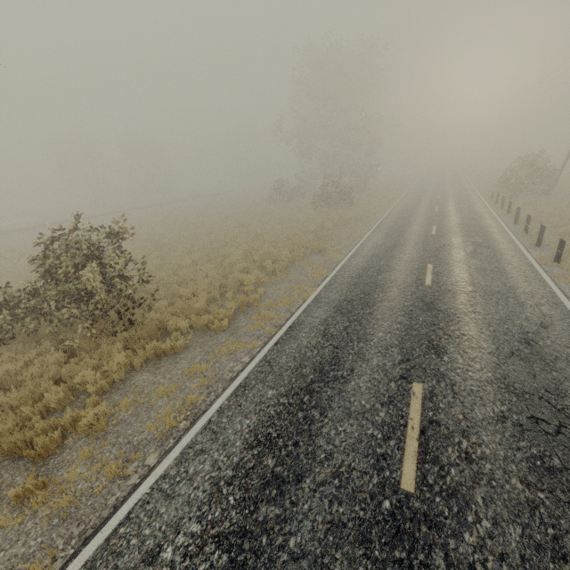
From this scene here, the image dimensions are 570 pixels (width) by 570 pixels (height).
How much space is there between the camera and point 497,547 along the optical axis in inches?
129

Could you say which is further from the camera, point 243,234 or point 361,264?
point 243,234

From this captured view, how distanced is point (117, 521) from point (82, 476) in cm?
130

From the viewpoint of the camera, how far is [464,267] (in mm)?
11078

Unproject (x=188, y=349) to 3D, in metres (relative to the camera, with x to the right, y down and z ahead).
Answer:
(-2.74, 1.83, 8.08)

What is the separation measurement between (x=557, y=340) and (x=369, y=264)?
22.1 feet

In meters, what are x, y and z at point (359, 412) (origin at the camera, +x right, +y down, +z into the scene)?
(1.36, 2.33, 5.20)

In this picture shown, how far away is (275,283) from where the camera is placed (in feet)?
39.5

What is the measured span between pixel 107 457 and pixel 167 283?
837 centimetres

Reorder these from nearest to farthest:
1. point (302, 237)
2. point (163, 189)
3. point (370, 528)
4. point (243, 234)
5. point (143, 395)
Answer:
point (370, 528)
point (143, 395)
point (302, 237)
point (243, 234)
point (163, 189)

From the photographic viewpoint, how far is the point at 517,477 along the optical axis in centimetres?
396

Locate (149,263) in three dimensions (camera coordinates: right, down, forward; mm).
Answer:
(-7428, -1193, 15586)

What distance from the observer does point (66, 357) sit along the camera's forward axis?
8.22 m

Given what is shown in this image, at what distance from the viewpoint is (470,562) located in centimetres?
319

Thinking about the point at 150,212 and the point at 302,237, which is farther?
the point at 150,212

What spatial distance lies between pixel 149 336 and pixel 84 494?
15.2ft

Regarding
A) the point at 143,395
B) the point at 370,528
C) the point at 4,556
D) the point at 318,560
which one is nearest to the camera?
the point at 318,560

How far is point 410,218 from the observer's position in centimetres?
2033

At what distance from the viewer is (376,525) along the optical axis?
141 inches

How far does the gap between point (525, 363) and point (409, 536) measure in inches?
181

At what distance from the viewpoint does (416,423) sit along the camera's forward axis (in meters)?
4.87

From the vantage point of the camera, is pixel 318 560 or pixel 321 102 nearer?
pixel 318 560
